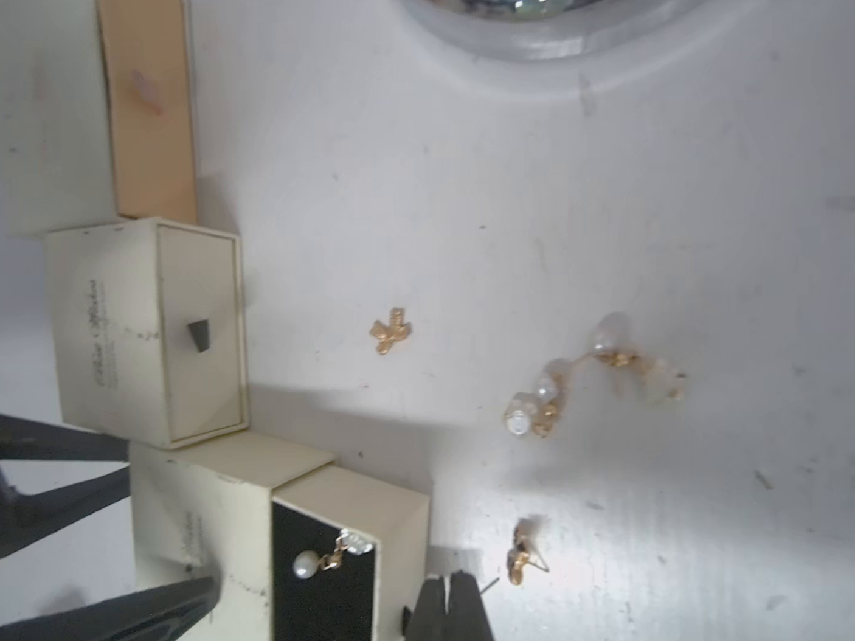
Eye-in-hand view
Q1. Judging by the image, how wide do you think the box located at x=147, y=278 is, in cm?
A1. 8 cm

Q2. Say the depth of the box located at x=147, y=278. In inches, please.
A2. 6 in

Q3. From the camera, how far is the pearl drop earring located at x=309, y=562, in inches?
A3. 6 in

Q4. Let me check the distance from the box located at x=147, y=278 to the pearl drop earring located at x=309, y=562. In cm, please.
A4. 11 cm

